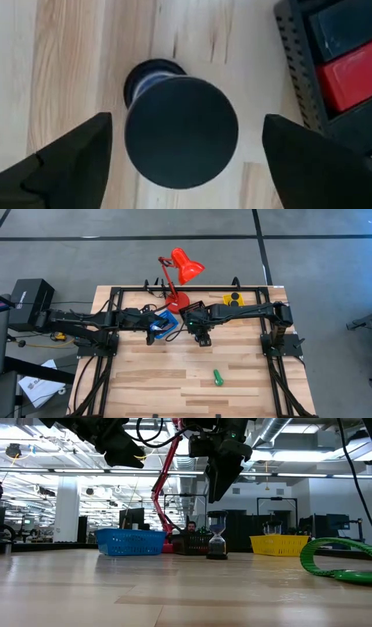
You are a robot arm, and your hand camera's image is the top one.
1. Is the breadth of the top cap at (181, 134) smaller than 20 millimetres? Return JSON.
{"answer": false}
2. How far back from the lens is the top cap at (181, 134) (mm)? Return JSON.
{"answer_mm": 132}
